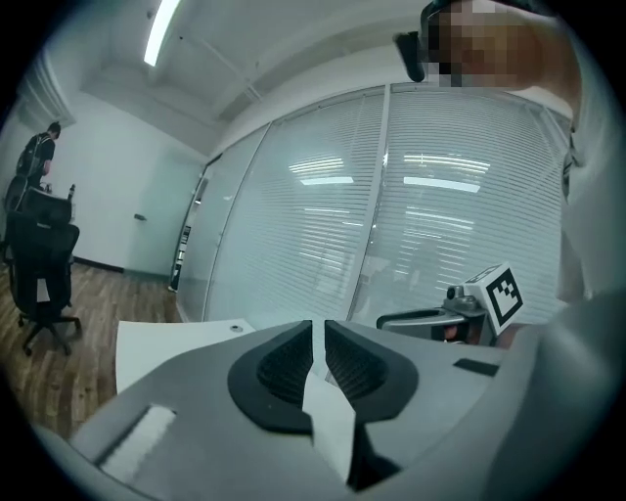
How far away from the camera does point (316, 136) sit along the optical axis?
32.43 inches

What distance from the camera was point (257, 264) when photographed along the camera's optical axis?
82.7 centimetres

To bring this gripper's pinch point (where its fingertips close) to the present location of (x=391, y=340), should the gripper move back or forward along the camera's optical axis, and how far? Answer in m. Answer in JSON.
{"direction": "back", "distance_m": 0.040}

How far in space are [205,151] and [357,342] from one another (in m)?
3.85

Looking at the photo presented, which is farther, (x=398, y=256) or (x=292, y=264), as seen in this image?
(x=292, y=264)

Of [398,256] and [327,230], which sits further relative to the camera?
[327,230]

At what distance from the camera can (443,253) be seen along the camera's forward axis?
39.6 cm

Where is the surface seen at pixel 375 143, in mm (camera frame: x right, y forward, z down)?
(298, 599, -518)

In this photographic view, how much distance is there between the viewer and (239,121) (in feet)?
6.50

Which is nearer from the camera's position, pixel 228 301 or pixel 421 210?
pixel 421 210

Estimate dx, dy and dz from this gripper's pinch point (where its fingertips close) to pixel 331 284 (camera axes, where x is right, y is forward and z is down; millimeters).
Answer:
(60, 467, 86)

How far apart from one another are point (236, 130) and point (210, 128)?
1.21m

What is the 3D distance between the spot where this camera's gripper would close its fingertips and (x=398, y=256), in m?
0.46

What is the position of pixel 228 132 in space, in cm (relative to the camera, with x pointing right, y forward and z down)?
(-162.9, 213.6, -222.5)

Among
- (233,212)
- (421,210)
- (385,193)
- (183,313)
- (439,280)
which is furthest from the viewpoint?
(183,313)

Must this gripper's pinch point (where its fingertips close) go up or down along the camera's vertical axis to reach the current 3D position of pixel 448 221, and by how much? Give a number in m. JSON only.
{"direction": "up", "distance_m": 0.149}

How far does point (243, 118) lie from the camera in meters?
1.90

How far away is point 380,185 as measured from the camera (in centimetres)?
55.0

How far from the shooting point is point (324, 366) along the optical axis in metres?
0.50

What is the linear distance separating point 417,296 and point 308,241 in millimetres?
489

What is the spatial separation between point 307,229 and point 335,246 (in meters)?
0.17

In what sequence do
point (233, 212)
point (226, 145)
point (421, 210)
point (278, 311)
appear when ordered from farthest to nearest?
point (226, 145) → point (233, 212) → point (278, 311) → point (421, 210)

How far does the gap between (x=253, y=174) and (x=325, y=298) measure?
1.11m

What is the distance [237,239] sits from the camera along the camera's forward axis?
39.50 inches

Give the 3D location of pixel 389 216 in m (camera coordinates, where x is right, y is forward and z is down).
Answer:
(0.284, 0.512, -0.123)

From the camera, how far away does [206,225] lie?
1.42 meters

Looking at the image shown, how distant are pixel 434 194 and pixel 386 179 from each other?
0.20m
